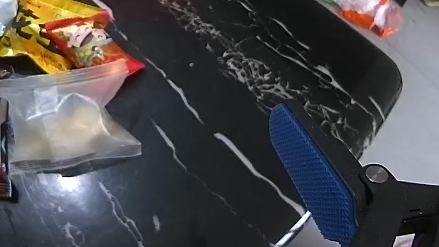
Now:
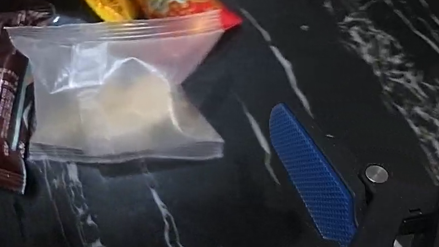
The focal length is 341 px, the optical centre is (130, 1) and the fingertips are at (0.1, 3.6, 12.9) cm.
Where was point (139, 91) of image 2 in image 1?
[81, 114]
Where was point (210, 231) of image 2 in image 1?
[144, 204]
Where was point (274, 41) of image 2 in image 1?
[169, 76]
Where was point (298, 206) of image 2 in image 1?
[202, 181]
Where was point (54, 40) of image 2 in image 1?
[21, 87]
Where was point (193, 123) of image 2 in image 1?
[120, 134]
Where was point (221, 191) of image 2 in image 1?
[146, 177]
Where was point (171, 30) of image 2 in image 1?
[95, 74]
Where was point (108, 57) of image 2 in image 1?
[58, 95]
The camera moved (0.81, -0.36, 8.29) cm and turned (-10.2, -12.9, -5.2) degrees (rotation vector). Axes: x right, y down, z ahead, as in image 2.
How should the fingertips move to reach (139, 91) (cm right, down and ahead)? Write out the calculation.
Match in image 1: (81, 114)
Lens distortion: too large to triangulate
Estimated depth ≈ 13.6 cm
Right of the camera = (x - centre x) * depth / focal length = (139 - 130) * 13.6 / 341 = 0.4 cm
Down from the camera = (y - centre y) * depth / focal length = (91 - 1) * 13.6 / 341 = 3.6 cm
From the fingertips = (right, down, depth) - fingertips = (0.4, 3.6, 13.6) - (0.1, 3.6, 12.9) = (0.3, 0.0, 0.7) cm
Between the fingers? maybe
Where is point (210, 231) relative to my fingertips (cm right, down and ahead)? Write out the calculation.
Match in image 1: (144, 204)
Lens distortion: too large to triangulate
Estimated depth ≈ 12.2 cm
Right of the camera ≈ 3.5 cm
Down from the camera ≈ 10.1 cm
From the fingertips = (right, down, depth) - fingertips = (3.5, 10.1, 12.2) - (0.1, 3.6, 12.9) = (3.4, 6.5, -0.7) cm
Between the fingers? no
